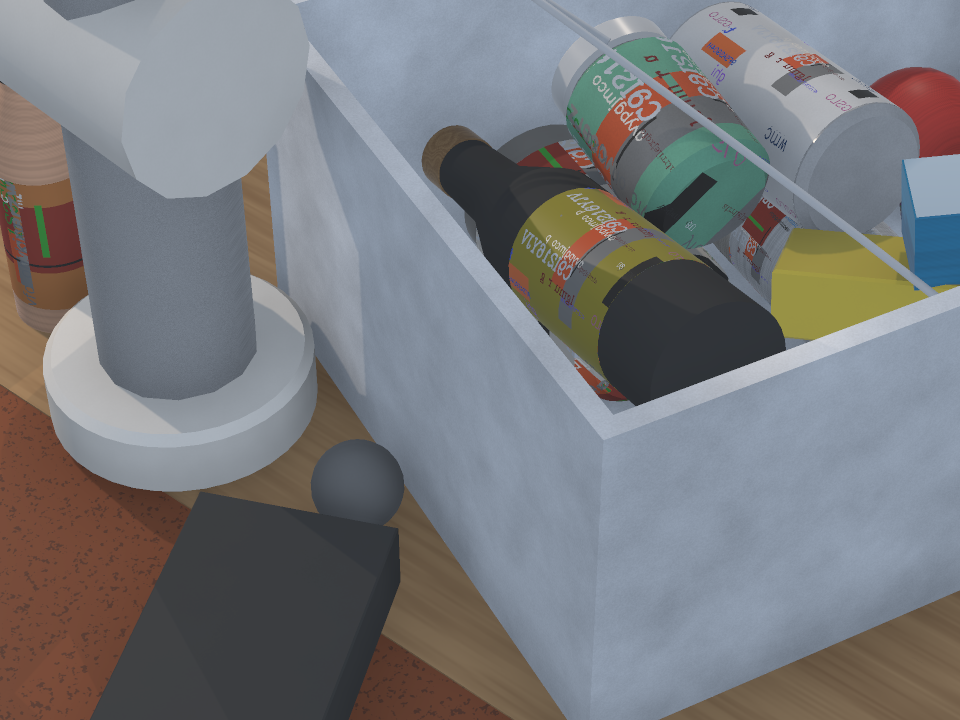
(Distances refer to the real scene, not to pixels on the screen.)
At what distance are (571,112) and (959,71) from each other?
1.038ft

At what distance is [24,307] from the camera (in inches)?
40.95

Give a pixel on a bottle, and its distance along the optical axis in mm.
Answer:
[601,272], 859 mm

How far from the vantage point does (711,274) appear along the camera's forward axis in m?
0.845

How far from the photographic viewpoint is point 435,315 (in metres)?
0.862

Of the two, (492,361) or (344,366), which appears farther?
(344,366)

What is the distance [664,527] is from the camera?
0.796 meters

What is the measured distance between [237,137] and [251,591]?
0.180 meters

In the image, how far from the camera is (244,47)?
846 mm

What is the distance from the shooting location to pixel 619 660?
0.835 m

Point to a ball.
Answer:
(358, 482)

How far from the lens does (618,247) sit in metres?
0.864

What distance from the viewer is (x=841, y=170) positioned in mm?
943

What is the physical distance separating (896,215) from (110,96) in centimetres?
44.6

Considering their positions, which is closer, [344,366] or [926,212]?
[926,212]

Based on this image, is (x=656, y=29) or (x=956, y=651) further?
(x=656, y=29)

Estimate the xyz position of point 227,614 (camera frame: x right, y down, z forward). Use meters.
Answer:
(-0.099, 0.100, 0.870)

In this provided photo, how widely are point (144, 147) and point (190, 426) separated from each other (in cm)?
15.7

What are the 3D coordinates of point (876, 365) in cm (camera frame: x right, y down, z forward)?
(14.3, 0.2, 79.6)
